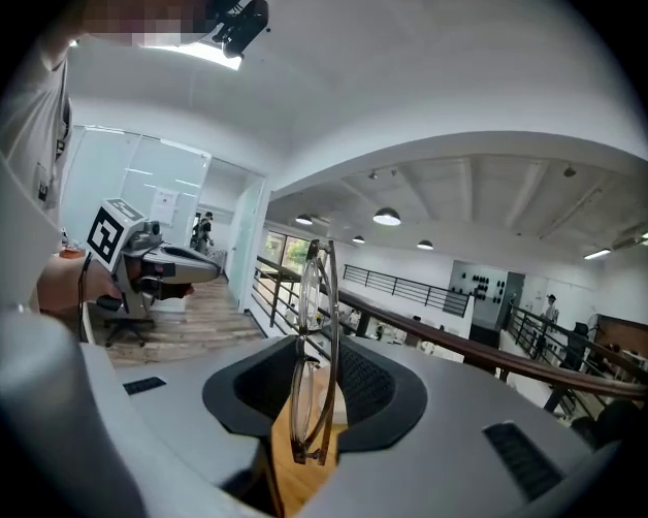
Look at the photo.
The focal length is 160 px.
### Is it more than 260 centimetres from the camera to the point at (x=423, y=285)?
yes

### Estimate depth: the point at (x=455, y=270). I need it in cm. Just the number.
517

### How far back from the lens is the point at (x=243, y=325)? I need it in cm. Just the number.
203

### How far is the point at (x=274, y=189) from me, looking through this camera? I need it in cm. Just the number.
246

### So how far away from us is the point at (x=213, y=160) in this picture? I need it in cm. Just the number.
187

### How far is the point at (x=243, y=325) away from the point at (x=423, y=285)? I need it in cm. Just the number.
640

